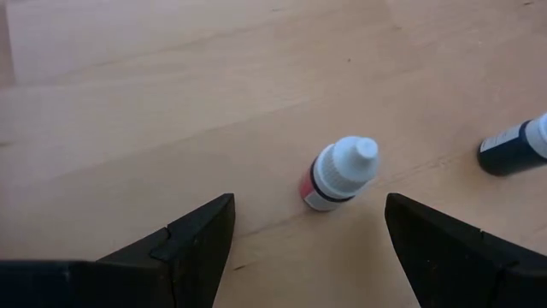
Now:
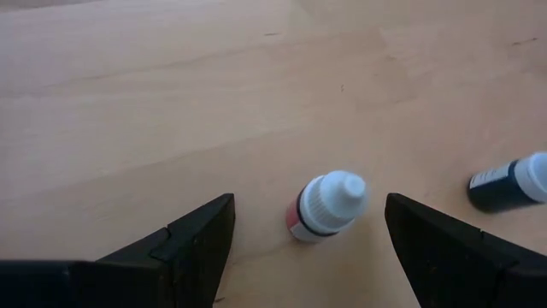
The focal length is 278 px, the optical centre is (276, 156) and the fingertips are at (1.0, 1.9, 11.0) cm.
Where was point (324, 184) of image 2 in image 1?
[336, 151]
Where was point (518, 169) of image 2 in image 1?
[529, 130]
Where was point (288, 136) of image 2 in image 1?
[295, 112]
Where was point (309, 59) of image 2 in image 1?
[314, 34]
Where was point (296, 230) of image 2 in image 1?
[310, 199]
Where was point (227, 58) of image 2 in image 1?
[231, 38]
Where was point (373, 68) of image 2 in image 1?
[380, 39]
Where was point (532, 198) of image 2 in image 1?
[544, 157]
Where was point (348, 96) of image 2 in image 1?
[354, 69]
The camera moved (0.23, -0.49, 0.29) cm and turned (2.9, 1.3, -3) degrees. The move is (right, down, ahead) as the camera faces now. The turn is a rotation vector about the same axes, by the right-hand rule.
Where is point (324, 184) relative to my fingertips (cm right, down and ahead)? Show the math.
Match in image 1: (336, 151)
Lens distortion: small
Without the rotation = (336, 151) rotated by (-2.9, -1.3, 3) degrees = (329, 168)
Disparity in y = 168 - 184 = -16 px
Pixels from centre = 168 - 156 = 12 px
Depth = (focal length * move down - pixels from centre * move ahead) / disparity = (278 * (-0.49) - 12 * 0.29) / (-16) = (-136.22 - 3.48) / (-16) = -139.7 / (-16) = 8.7 cm
Right of the camera = (x - centre x) * depth / focal length = (324 - 276) * 8.7 / 278 = 1.5 cm
Down from the camera = (y - centre y) * depth / focal length = (184 - 156) * 8.7 / 278 = 0.9 cm
Offset = (right, down, depth) - fingertips = (1.5, 0.9, 8.7) - (1.0, 1.9, 11.0) = (0.5, -1.0, -2.3) cm
Between the fingers? maybe
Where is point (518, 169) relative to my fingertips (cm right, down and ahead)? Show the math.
Match in image 1: (529, 130)
Lens distortion: small
Without the rotation = (529, 130) rotated by (-2.9, -1.3, 3) degrees = (518, 157)
Disparity in y = 157 - 169 = -12 px
Pixels from centre = 157 - 156 = 1 px
Depth = (focal length * move down - pixels from centre * move ahead) / disparity = (278 * (-0.49) - 1 * 0.29) / (-12) = (-136.22 - 0.29) / (-12) = -136.51 / (-12) = 11.4 cm
Right of the camera: about 10.1 cm
Down from the camera: about 0.5 cm
Offset = (right, down, depth) - fingertips = (10.1, 0.5, 11.4) - (1.0, 1.9, 11.0) = (9.1, -1.4, 0.4) cm
Between the fingers? no
